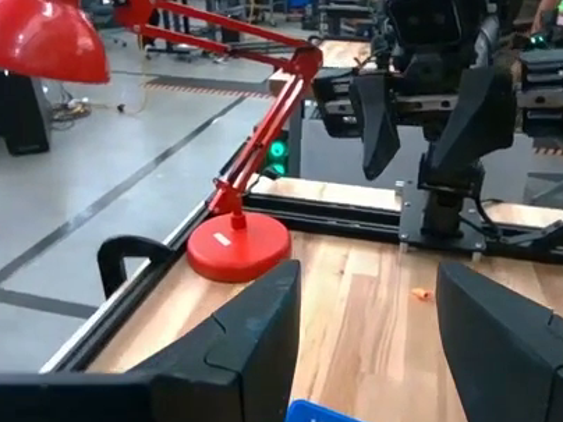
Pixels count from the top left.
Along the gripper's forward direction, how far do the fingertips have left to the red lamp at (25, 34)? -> 30.3 centimetres
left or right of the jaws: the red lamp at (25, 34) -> left
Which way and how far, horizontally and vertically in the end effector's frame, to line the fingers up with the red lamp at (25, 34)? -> left 26.6 centimetres / up 6.2 centimetres
